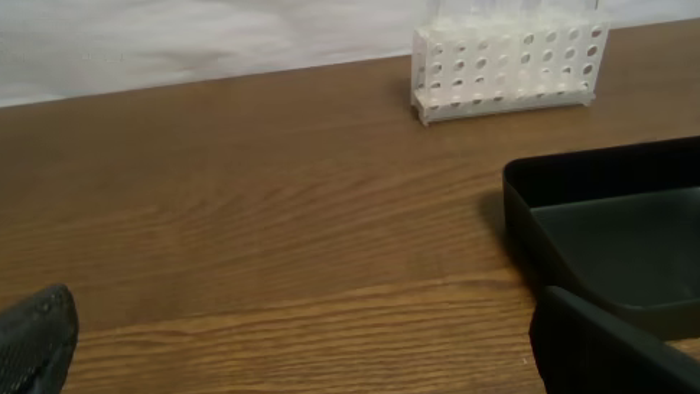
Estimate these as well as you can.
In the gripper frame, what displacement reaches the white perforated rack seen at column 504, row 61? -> right by 7.2 inches, down by 2.1 inches and forward by 14.4 inches
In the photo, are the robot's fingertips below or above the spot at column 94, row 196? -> below
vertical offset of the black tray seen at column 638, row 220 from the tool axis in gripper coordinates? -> down by 4.8 inches
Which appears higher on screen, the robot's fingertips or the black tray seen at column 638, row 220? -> the black tray seen at column 638, row 220
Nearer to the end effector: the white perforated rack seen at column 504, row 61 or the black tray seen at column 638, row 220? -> the black tray
